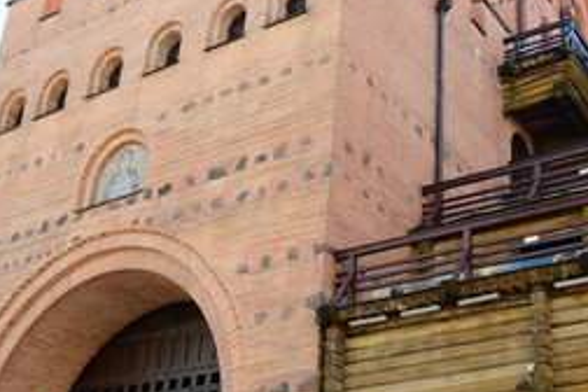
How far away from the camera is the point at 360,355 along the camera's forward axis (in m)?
9.92

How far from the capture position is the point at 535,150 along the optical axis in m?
17.1

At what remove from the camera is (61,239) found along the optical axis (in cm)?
1387

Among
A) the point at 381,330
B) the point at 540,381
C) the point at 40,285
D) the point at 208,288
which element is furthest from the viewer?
the point at 40,285

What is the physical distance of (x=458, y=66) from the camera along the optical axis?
590 inches

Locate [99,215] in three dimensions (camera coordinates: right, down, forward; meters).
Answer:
(-2.77, 0.30, 13.61)

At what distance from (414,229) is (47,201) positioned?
5752 millimetres

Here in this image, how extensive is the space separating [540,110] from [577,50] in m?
1.64

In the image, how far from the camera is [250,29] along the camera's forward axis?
13.4 meters

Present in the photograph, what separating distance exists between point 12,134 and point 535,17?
34.3 feet

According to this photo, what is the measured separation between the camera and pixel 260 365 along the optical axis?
10581 millimetres

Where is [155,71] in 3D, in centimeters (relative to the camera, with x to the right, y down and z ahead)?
(-207, -188, 1438)

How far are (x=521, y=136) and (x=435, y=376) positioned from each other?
8513 millimetres

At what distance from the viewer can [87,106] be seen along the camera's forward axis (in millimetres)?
15070

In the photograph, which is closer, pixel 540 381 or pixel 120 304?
pixel 540 381

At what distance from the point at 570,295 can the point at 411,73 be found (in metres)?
5.75

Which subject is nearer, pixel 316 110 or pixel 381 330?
pixel 381 330

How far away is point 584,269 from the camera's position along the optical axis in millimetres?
8442

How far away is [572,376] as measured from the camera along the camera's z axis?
8262mm

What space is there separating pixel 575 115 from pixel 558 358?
8.62m

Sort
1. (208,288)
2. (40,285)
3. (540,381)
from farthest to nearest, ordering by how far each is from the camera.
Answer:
(40,285)
(208,288)
(540,381)

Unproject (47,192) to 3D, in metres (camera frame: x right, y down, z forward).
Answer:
(-3.75, -0.04, 14.68)
